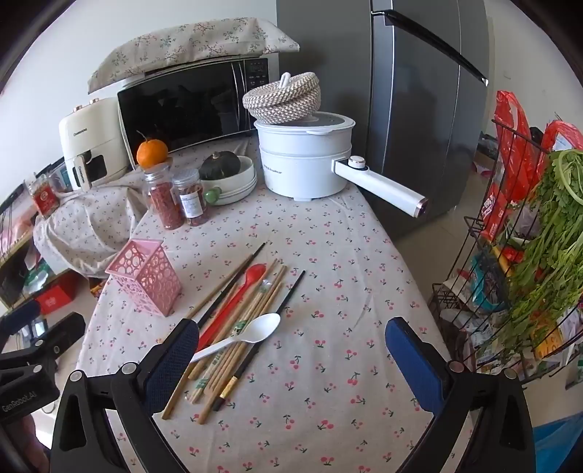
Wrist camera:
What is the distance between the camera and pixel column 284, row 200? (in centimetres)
around 52.4 centimetres
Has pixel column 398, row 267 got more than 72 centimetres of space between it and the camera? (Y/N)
N
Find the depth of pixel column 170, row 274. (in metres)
around 0.315 metres
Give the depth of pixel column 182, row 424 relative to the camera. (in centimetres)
around 18.9 centimetres
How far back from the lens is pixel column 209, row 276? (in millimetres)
around 365 millimetres
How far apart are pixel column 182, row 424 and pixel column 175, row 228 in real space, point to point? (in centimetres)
around 40.4 centimetres
